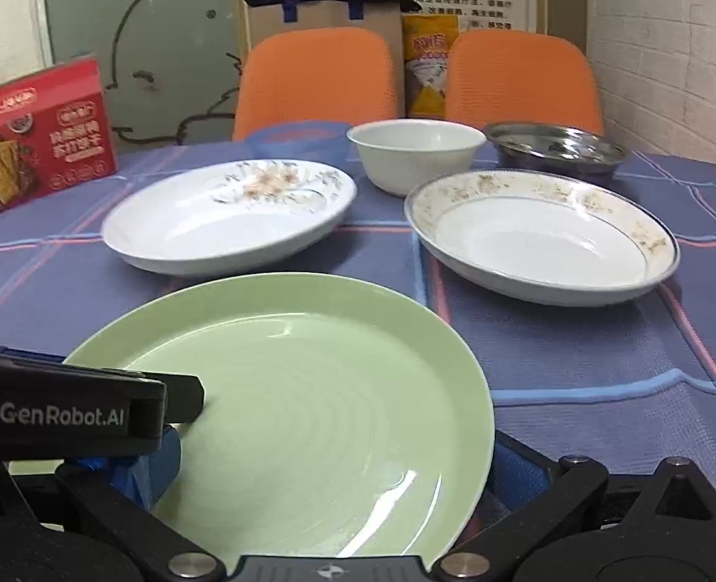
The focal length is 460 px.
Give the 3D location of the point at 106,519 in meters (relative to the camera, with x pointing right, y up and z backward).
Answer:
(-0.040, -0.036, -0.060)

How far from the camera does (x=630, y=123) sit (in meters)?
1.002

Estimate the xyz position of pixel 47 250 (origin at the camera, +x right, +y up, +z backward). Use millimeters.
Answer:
(-266, 38, -335)

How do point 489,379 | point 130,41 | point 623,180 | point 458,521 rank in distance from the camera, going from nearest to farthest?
1. point 458,521
2. point 489,379
3. point 623,180
4. point 130,41

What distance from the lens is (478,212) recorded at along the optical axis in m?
0.325

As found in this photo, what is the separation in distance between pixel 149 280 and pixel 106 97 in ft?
5.302

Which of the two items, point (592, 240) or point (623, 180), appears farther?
point (623, 180)

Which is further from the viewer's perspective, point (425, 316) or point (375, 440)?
point (425, 316)

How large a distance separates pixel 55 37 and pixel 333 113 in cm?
134.7

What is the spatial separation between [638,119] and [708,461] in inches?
43.81

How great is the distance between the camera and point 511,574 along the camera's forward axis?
5.5 centimetres

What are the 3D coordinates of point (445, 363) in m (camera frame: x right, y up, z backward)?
(0.030, -0.025, -0.158)

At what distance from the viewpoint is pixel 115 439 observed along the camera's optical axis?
0.295 ft

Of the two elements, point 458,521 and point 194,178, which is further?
point 194,178

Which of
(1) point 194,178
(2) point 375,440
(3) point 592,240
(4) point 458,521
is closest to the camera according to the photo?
(4) point 458,521

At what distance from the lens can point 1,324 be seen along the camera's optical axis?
9.58 inches

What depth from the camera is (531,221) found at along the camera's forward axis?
31.9cm

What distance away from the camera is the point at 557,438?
16.4 cm

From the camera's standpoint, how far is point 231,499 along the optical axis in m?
0.128

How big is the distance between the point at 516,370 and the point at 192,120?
1.612m

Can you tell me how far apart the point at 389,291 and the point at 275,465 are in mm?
81

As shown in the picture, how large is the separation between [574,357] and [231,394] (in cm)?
15.5

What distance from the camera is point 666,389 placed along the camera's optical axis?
17.4 centimetres
